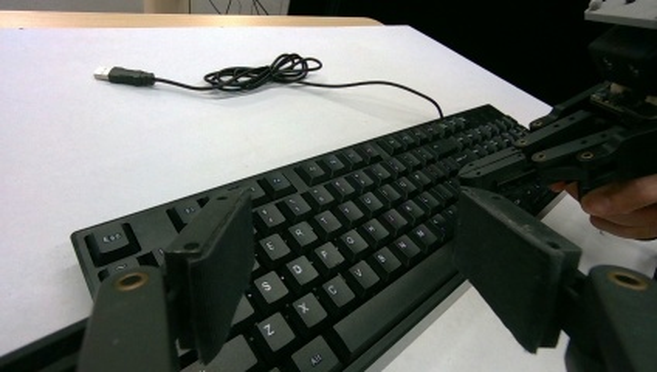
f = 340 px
nearer the camera, point (532, 129) or point (288, 216)	Point (288, 216).
measured depth of point (217, 135)	11in.
more distant: point (178, 134) or point (282, 231)	Point (178, 134).
point (169, 34) distance from lens	15in.
point (67, 124) z-depth	9in.
Distance (point (178, 134), point (282, 231))	5in.
